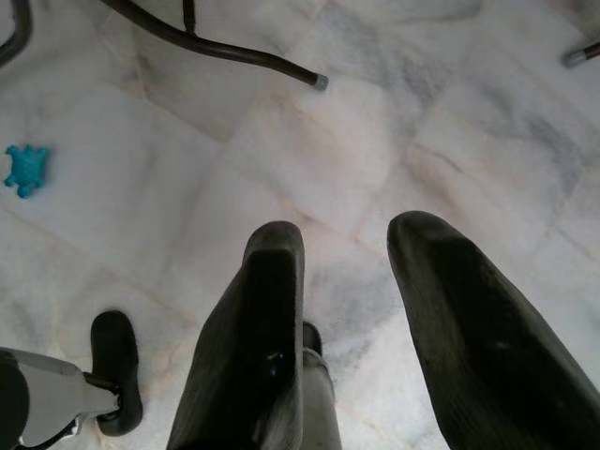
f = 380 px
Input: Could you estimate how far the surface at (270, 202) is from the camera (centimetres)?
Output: 64.2 cm
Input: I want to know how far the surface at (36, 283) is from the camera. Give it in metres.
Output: 0.633 m
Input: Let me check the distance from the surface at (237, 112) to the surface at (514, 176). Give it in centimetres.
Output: 49.0 cm
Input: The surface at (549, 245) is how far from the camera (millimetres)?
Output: 640 mm
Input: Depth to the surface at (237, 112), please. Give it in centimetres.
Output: 65.8 cm
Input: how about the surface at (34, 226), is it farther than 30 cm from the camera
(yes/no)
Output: Yes
